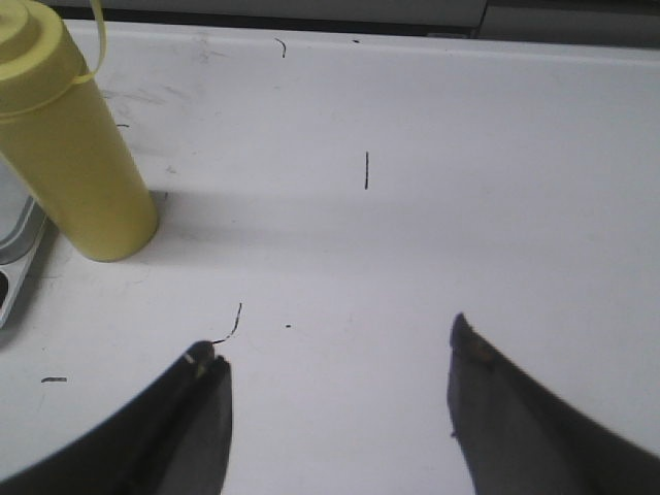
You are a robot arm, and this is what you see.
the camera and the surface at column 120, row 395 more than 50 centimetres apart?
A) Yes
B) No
B
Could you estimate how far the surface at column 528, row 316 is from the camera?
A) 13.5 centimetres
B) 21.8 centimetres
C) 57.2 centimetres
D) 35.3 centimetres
D
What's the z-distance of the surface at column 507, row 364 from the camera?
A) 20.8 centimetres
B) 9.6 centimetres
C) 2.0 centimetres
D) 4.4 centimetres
B
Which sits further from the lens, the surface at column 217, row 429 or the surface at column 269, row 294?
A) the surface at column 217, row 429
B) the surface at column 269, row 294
B
